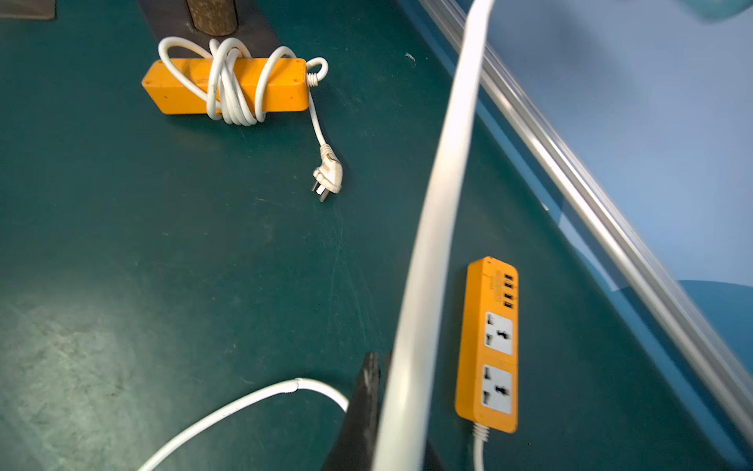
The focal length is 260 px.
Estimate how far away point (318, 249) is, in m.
0.296
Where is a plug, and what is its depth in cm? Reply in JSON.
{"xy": [328, 174], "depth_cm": 30.3}
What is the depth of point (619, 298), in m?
0.399
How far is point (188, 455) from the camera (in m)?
0.202
